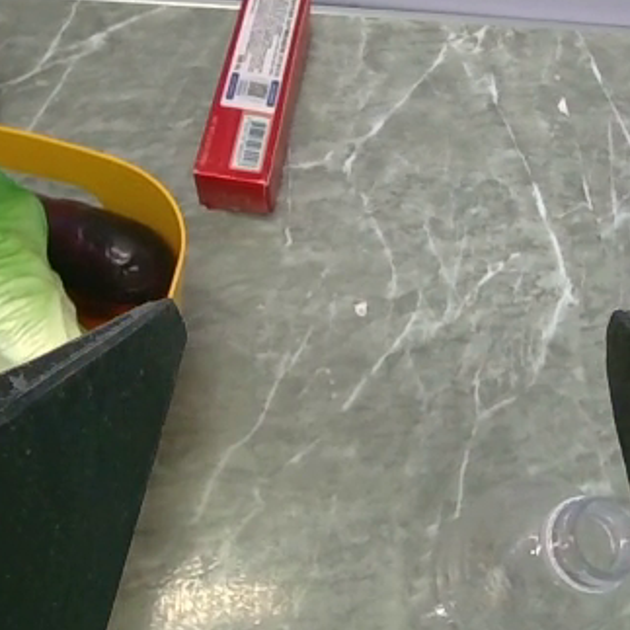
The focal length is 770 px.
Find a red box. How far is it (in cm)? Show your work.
Location: (242, 149)
Edges: (219, 89), (294, 105)
Apparent span = √((294 - 219)² + (105 - 89)²) = 77 px
True span ≈ 5.1 cm
Depth = focal length · true span / apparent span = 770 · 5.1 / 77 = 51.0 cm
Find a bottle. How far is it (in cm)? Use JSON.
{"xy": [560, 545], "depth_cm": 24.5}
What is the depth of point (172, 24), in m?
0.600
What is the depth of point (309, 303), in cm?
49.6
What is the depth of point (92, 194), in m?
0.409
